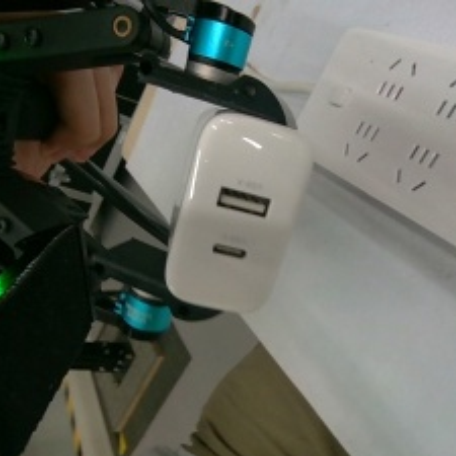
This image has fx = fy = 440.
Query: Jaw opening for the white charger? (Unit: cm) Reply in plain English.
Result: About 2.7 cm, judging by the image.
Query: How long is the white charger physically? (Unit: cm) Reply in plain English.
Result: Best guess, 4.9 cm.
